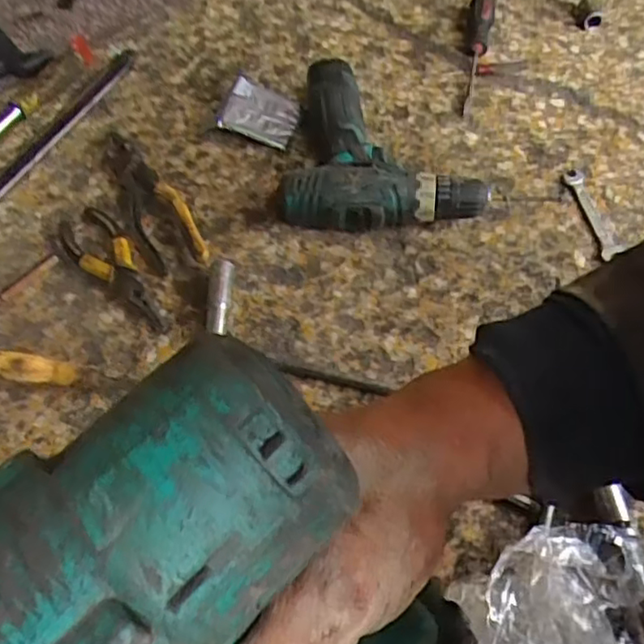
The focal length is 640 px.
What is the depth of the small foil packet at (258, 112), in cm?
67.6
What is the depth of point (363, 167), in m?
0.607
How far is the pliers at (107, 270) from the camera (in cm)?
58.9
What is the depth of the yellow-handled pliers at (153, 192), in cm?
62.9
